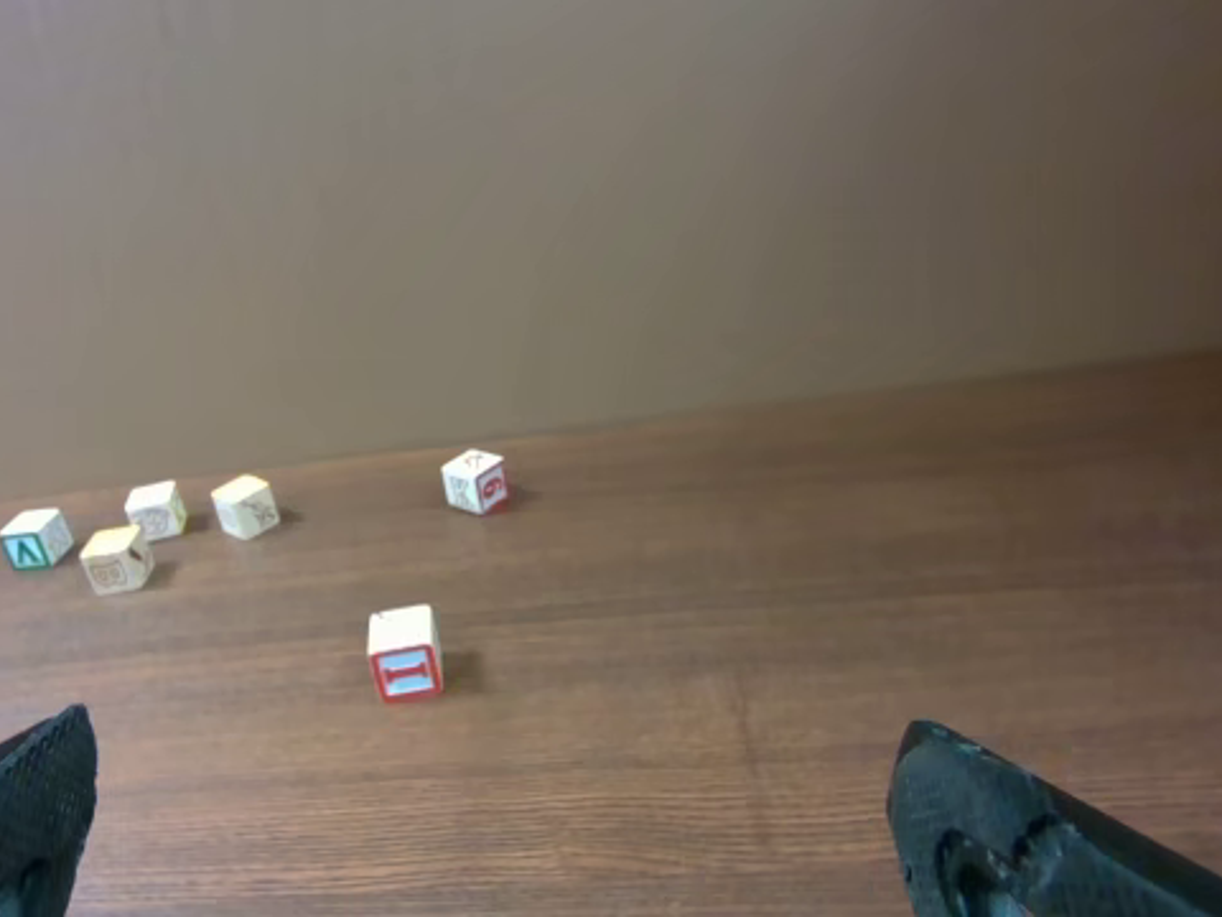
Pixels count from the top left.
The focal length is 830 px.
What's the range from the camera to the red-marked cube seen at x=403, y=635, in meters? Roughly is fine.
0.38 m

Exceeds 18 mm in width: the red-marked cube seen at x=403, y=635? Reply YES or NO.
YES

